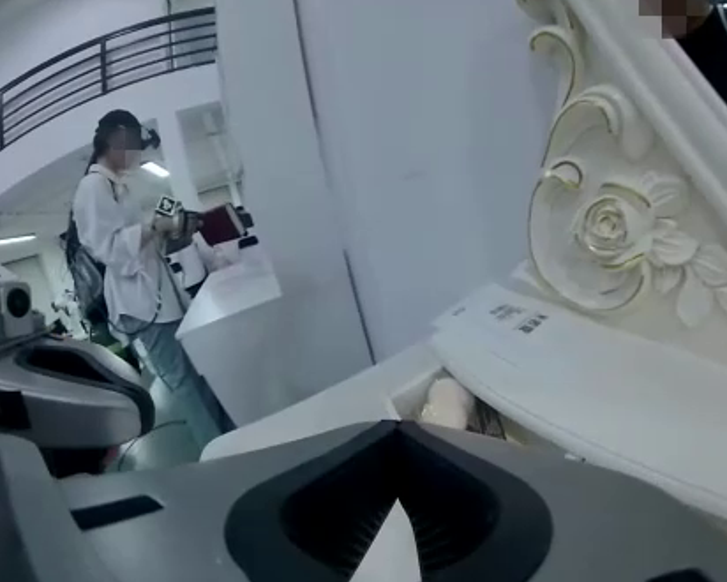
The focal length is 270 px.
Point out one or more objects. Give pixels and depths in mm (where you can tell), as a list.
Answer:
- drawer (415, 397): 231 mm
- sponge (449, 402): 204 mm
- person (129, 251)

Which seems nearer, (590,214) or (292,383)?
(590,214)

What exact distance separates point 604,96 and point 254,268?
4.591 feet

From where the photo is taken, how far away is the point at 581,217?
0.171m

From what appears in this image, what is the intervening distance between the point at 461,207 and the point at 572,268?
0.188 metres

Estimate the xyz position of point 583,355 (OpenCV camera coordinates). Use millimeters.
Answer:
(173, 53, 166)

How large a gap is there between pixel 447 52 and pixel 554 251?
0.931ft

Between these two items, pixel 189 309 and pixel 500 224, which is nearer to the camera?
pixel 500 224

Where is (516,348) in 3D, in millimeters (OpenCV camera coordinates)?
(129, 50, 202)

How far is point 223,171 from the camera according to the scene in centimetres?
306.2

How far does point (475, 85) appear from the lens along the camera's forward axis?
24.5 centimetres

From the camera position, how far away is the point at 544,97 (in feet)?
0.569

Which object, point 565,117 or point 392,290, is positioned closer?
point 565,117

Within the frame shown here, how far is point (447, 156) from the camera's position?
1.100 ft

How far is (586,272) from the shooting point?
18.4 cm

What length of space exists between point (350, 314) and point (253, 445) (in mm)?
685

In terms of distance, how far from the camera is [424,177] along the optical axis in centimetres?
40.1

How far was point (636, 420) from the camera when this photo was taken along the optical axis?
0.104 metres
